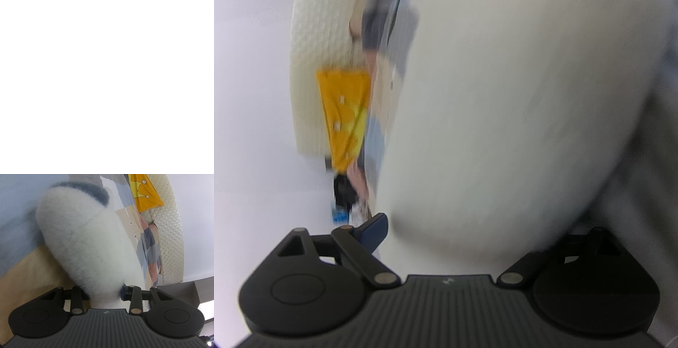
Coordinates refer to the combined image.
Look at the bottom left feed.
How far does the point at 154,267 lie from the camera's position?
93.5 cm

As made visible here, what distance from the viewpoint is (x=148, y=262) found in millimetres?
905

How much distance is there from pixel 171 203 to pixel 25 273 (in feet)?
4.246

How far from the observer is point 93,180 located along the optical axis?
10.22 inches

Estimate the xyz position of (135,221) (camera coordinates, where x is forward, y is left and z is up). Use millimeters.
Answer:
(689, -204, 263)

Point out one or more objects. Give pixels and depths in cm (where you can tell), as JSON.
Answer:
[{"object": "yellow pillow", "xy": [144, 192], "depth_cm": 78.9}, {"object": "pale wall", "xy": [198, 214]}, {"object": "fluffy white garment", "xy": [85, 238]}, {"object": "grey-blue band", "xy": [85, 188]}, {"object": "patchwork bedcover", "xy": [147, 241], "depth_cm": 83.9}]

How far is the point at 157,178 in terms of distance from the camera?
75.2 cm

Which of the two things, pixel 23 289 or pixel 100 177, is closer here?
pixel 23 289

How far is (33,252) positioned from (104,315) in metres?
0.111

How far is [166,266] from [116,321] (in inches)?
56.38

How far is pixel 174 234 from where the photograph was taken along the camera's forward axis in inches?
39.72

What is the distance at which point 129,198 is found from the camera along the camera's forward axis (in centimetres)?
63.7

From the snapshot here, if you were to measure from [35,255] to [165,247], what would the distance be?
1312 mm

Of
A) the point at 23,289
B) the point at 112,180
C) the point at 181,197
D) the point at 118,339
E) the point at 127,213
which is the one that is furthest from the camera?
the point at 181,197

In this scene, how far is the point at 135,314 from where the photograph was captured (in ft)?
0.189

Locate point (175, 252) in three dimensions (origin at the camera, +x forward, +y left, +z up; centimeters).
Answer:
(110.2, -88.9, 6.8)

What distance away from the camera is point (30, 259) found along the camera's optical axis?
9.8 centimetres

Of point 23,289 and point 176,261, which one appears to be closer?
point 23,289
